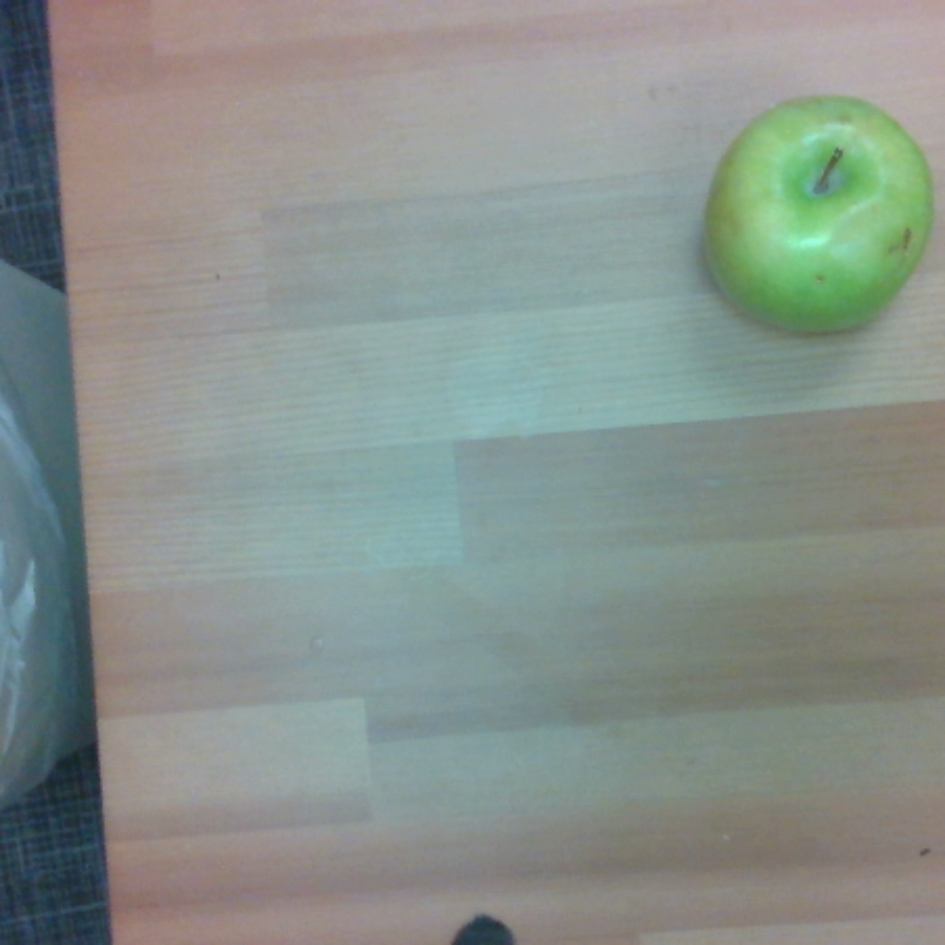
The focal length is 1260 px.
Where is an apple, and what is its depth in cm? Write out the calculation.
Position in the image: (820, 203)
Edge pixels: (781, 325), (857, 99)
Span in the image = √((857 - 781)² + (325 - 99)²) = 238 px
Actual span ≈ 7.2 cm
Distance = focal length × actual span / span in the image = 1260 × 7.2 / 238 = 38.1 cm
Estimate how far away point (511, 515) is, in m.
0.440
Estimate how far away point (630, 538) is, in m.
0.438
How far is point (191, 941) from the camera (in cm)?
43.6
